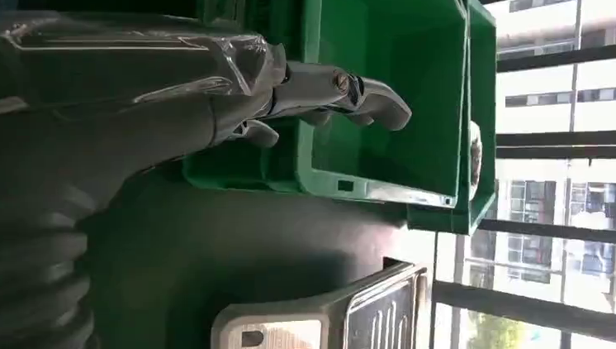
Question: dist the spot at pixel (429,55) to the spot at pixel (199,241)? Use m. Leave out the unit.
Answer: 0.422

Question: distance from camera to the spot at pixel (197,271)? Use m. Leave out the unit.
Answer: 0.282

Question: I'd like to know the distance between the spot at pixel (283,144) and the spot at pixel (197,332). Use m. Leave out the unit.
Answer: 0.179

